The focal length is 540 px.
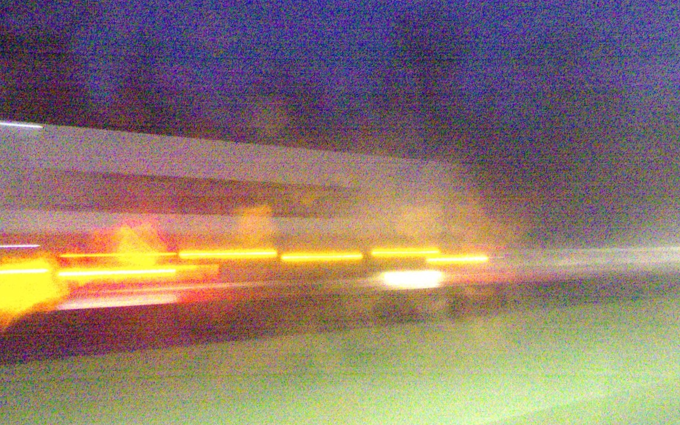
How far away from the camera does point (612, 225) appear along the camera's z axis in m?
52.2

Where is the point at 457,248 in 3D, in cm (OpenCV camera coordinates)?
(408, 118, 1843)

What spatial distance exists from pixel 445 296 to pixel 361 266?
11.2 metres

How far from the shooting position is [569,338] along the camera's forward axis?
3.54m

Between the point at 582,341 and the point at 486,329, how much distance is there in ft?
2.83

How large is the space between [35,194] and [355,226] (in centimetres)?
834

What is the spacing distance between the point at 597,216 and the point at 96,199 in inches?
1998

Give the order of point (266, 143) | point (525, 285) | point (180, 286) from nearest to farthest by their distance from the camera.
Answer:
1. point (525, 285)
2. point (180, 286)
3. point (266, 143)

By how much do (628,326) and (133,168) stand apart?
498 inches

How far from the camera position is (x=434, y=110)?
5973cm

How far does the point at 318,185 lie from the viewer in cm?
1620

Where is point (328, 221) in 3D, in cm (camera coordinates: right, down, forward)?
(-31, 27, 1633)

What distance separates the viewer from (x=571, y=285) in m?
6.26

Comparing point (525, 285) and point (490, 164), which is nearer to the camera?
point (525, 285)

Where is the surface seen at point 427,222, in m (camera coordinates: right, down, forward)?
(2.94, 0.33, 17.87)

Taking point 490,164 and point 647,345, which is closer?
point 647,345

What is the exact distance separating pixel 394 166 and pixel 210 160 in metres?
5.81

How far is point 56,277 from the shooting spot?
13214 millimetres

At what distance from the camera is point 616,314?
3.75 meters

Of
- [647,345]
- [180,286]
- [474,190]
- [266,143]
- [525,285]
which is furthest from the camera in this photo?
[474,190]

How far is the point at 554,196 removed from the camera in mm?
46006

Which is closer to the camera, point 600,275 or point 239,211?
point 600,275

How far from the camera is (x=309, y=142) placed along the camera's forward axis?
16.2m
